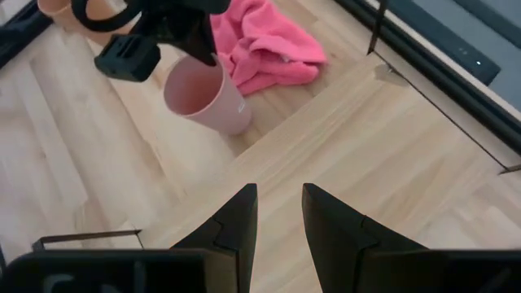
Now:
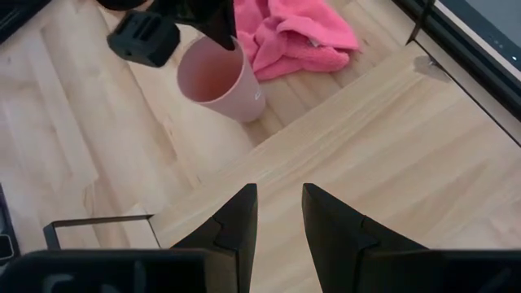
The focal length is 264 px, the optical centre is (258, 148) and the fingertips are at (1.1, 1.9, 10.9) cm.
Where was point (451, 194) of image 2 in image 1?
[417, 188]
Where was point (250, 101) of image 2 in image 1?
[234, 113]
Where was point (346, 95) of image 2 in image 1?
[317, 104]
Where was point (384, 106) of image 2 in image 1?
[351, 112]
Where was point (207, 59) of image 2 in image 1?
[190, 77]
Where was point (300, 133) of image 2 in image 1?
[277, 142]
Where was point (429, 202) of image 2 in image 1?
[398, 197]
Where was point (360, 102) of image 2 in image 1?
[329, 110]
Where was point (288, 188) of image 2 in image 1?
[269, 194]
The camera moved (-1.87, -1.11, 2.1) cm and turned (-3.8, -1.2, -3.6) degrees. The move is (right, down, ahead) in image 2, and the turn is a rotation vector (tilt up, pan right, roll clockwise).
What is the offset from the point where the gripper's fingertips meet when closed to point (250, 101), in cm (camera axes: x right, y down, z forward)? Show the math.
Same point in image 1: (234, 113)
Lens distortion: small
With the camera's turn undone = (234, 113) rotated by (3.8, 1.2, 3.6) degrees = (242, 94)
Parallax in x = 242 - 250 = -8 px, too small to triangulate
Depth by eye ~ 32.1 cm
Right of the camera = (x - centre x) * depth / focal length = (250 - 258) * 32.1 / 264 = -1.0 cm
Down from the camera = (y - centre y) * depth / focal length = (101 - 148) * 32.1 / 264 = -5.7 cm
Offset = (right, down, depth) - fingertips = (-1.0, -5.7, 32.1) - (1.1, 1.9, 10.9) = (-2.1, -7.6, 21.2) cm
Would closing now pinch that exact spot? no
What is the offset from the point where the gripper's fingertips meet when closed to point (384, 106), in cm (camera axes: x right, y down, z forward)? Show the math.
Same point in image 1: (351, 112)
Lens distortion: small
With the camera's turn undone = (351, 112) rotated by (3.8, 1.2, 3.6) degrees = (361, 100)
Parallax in x = 361 - 384 = -23 px
Pixels from centre = 361 - 258 = 103 px
Depth = (focal length * move right - pixels from centre * move ahead) / parallax = (264 * (-1.87) - 103 * 2.1) / (-23) = (-493.68 - 216.3) / (-23) = -709.98 / (-23) = 30.9 cm
Right of the camera ~ 14.9 cm
Down from the camera ~ -5.0 cm
Offset = (right, down, depth) - fingertips = (14.9, -5.0, 30.9) - (1.1, 1.9, 10.9) = (13.8, -6.9, 20.0) cm
Would closing now pinch that exact spot? no
